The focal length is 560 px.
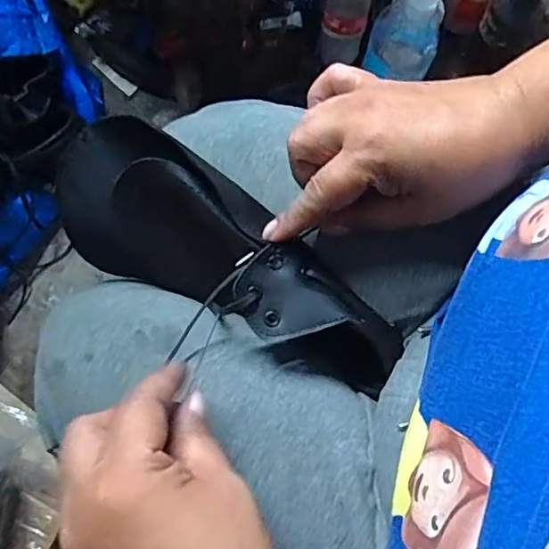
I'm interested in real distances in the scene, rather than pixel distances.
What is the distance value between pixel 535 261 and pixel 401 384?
0.113 m

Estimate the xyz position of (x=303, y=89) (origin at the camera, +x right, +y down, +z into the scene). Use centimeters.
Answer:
(4.2, -26.9, 81.7)

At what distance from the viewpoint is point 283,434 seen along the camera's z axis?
0.982 feet

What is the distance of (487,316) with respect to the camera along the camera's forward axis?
21.6cm

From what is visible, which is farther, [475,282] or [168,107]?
[168,107]

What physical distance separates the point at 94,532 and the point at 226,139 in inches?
8.96

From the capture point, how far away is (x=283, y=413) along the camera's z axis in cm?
30.6

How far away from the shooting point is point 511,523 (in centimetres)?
16.1

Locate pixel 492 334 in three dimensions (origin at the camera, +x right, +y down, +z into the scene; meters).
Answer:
(0.081, 0.022, 0.209)

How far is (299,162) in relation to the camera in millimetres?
299

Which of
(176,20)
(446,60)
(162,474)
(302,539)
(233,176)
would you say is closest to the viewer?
(162,474)

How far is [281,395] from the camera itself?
1.025 feet

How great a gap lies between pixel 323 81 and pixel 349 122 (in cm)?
5.3

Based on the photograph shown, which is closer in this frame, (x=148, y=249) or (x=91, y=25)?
(x=148, y=249)

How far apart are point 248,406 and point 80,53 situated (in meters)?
0.693

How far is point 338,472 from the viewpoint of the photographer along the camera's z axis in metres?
0.293

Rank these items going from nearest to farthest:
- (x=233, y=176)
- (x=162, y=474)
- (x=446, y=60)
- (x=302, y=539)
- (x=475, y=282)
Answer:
1. (x=162, y=474)
2. (x=475, y=282)
3. (x=302, y=539)
4. (x=233, y=176)
5. (x=446, y=60)

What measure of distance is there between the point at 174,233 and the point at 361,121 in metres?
0.130

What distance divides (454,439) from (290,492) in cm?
11.5

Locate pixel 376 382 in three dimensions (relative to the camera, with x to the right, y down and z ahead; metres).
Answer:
(0.062, 0.066, 0.341)

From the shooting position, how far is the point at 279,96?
82.7 centimetres

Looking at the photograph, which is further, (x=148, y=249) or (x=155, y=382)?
(x=148, y=249)

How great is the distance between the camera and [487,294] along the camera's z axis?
22.2cm
